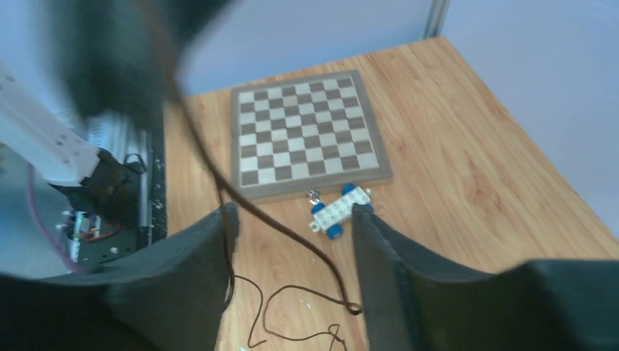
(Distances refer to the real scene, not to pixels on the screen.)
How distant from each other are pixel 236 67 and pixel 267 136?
0.779 feet

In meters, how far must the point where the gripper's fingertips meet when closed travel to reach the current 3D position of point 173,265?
0.078

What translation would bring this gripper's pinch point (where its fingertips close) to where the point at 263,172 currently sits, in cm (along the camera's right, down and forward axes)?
(-7.2, -1.9, 42.7)

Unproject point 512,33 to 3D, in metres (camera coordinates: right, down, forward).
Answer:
(0.384, -0.261, 0.577)

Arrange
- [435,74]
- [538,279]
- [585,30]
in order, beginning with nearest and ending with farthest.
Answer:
1. [538,279]
2. [585,30]
3. [435,74]

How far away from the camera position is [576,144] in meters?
0.512

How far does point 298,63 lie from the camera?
784 mm

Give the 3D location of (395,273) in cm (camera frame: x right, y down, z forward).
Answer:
(2.1, 2.3, 7.2)

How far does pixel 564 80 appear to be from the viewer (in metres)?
0.504

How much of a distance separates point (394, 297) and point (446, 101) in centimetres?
67.8

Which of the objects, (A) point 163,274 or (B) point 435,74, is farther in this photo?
(B) point 435,74

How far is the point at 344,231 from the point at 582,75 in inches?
17.25

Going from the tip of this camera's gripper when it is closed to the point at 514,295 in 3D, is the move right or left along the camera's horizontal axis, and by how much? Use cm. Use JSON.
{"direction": "right", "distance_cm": 3.0}

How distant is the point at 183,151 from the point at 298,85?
283mm

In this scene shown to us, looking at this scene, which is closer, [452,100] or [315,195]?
[315,195]

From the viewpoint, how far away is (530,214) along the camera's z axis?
1.702 feet

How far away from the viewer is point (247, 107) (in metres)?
0.668

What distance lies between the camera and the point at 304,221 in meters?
0.545

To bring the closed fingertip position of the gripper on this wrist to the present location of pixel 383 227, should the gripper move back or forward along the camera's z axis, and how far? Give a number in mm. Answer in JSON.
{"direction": "back", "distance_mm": 41}

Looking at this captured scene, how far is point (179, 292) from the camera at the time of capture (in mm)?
77

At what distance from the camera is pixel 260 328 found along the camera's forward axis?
0.460 meters

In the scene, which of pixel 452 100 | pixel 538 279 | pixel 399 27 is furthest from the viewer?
pixel 399 27

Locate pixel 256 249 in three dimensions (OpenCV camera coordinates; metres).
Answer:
(-0.083, 0.127, 0.525)

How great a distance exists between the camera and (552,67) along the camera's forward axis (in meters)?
0.518

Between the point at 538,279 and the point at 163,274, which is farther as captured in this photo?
the point at 163,274

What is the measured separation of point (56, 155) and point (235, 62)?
17.16 inches

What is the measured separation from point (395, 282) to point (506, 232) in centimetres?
53.5
